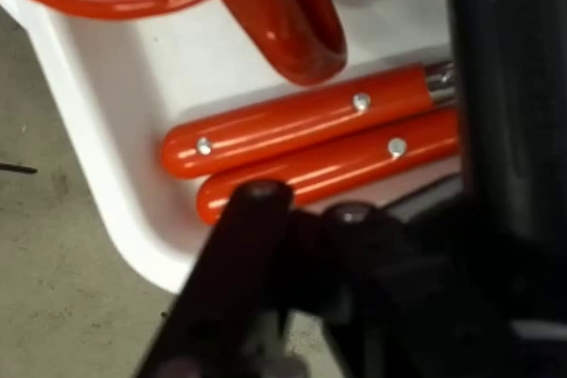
the handle near <266, 129> long side: 86 millimetres.
depth of the handle near <266, 129>: 209 millimetres.
width of the handle near <266, 129> in scene: 16 millimetres.
